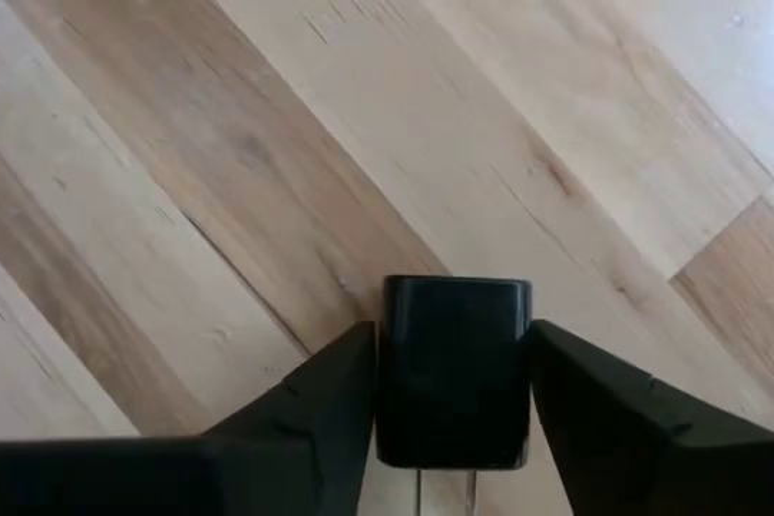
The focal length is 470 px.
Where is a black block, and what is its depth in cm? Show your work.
Location: (453, 369)
Edges: (451, 467), (457, 278)
Span in the image = √((457 − 451)² + (467 − 278)²) = 189 px
Physical span ≈ 3.9 cm
Distance from the camera = focal length × physical span ÷ span in the image = 470 × 3.9 ÷ 189 = 9.7 cm
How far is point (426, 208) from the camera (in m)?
0.128
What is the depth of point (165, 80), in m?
0.129
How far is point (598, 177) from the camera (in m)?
0.129
